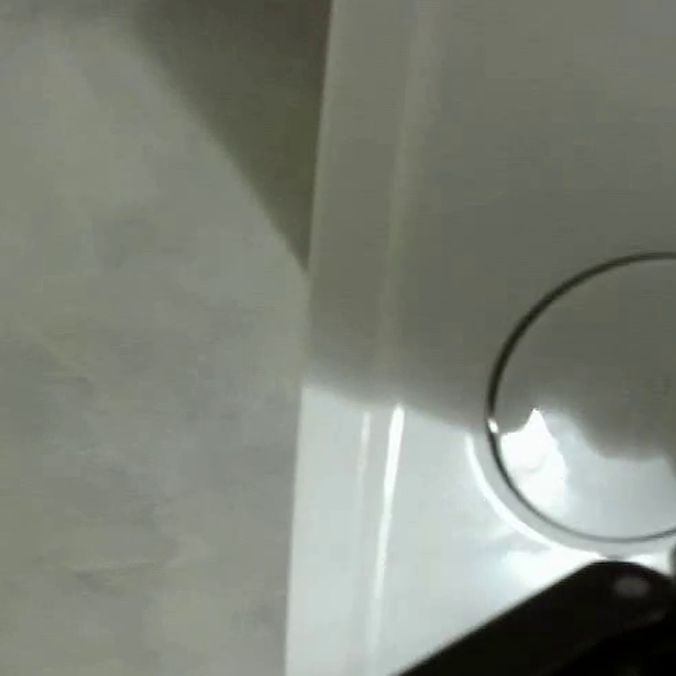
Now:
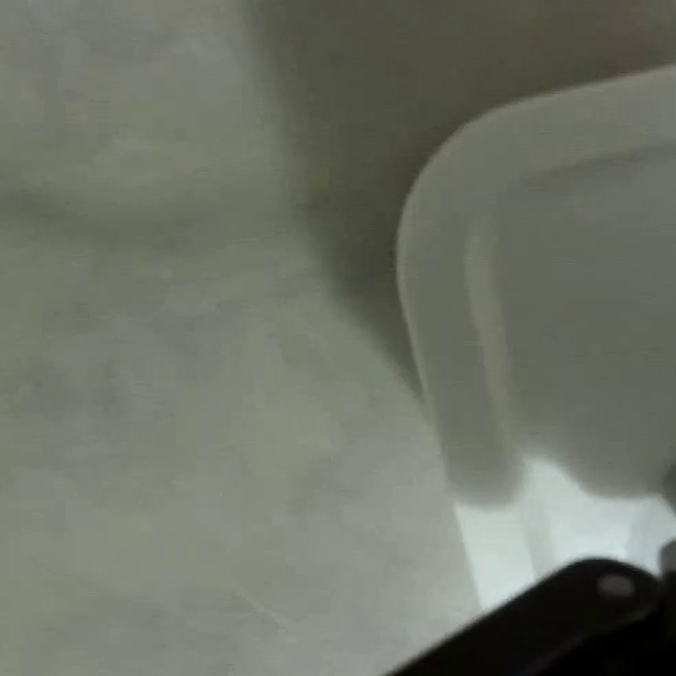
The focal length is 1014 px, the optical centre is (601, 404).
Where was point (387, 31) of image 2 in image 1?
out of view
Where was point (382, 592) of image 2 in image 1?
[207, 361]
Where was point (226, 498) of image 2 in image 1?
[27, 241]
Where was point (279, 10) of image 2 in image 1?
out of view
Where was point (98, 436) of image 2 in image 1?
out of view
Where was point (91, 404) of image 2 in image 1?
out of view
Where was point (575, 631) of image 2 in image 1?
on the gripper
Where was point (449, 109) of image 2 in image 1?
out of view
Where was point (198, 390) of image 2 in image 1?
out of view
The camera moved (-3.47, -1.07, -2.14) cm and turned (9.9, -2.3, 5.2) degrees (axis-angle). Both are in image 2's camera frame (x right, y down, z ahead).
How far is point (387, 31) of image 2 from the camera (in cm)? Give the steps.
Match in image 1: out of view, so can't triangulate
Depth ≈ 28.7 cm
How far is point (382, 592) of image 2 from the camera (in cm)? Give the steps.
Match in image 1: (207, 361)
Lens distortion: small
Without the rotation = (207, 361) rotated by (-9.9, 2.3, -5.2) degrees = (255, 570)
Shift in x = 255 − 382 = -127 px
Pixels from centre = 255 − 601 = -346 px
Depth = (focal length × move right − pixels from centre × move ahead) ÷ shift = (1014 × (-3.47) − (-346) × (-2.14)) ÷ (-127) = (-3518.58 − 740.44) ÷ (-127) = -4259.02 ÷ (-127) = 33.5 cm
